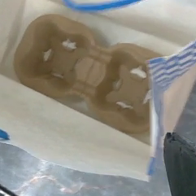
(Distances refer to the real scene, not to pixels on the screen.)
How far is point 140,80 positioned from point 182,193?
336 millimetres

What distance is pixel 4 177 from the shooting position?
0.518m

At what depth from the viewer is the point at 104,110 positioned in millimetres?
461

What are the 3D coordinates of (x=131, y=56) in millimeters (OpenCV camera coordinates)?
(41, -52, 443)

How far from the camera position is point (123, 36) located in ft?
1.595

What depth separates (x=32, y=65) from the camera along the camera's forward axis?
19.11 inches

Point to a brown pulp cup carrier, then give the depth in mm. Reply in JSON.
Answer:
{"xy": [87, 70], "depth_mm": 459}

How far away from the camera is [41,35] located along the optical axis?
0.478 metres

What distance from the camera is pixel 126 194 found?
1.598ft

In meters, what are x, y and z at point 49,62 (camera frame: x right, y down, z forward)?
(-0.070, -0.050, 0.497)

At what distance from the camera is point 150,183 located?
19.03 inches

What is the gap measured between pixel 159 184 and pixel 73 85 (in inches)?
6.98

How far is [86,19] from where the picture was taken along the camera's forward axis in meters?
0.501
